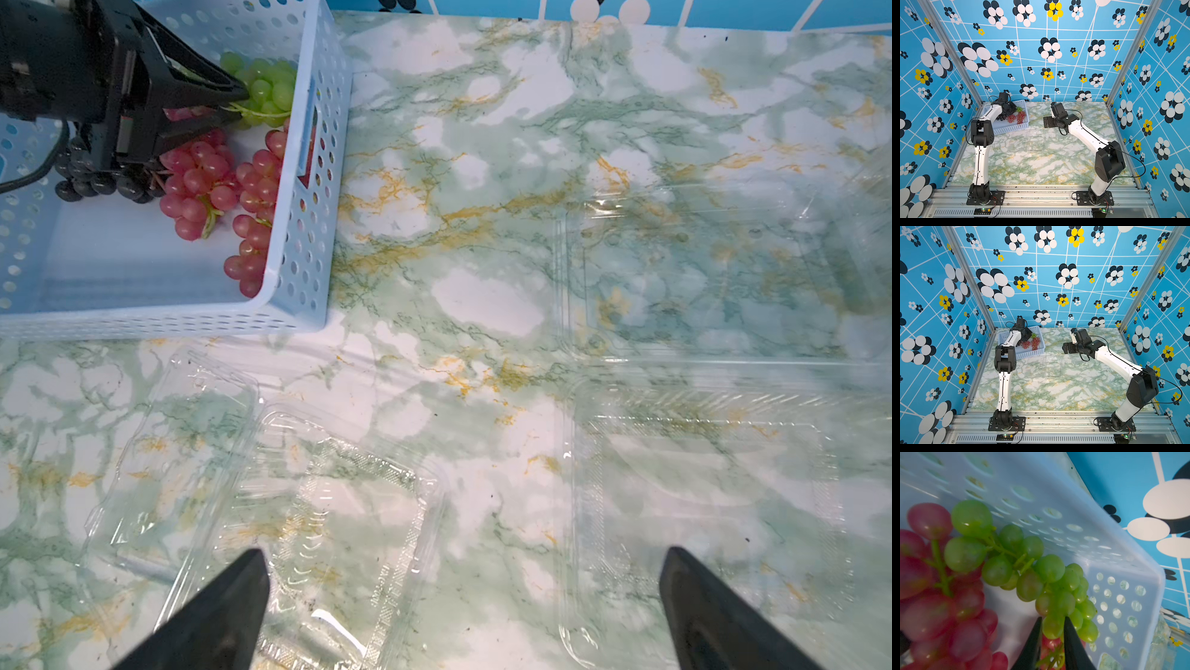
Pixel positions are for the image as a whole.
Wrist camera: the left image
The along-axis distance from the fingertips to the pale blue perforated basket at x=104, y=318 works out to 18.9 cm.
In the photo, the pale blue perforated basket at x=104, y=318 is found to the left of the gripper.
